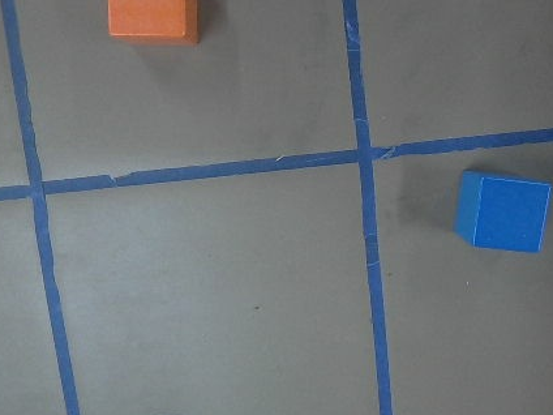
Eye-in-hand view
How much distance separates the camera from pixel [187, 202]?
Roughly 0.460 m from the viewpoint.

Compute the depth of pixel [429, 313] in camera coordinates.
Somewhere near 0.466 m.

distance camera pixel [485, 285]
Maybe 0.460 m.

